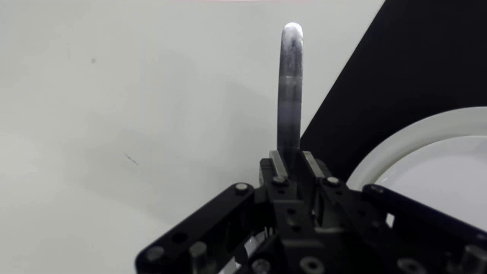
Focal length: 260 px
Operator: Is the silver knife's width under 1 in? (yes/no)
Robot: yes
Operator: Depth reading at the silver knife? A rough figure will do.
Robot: 6 in
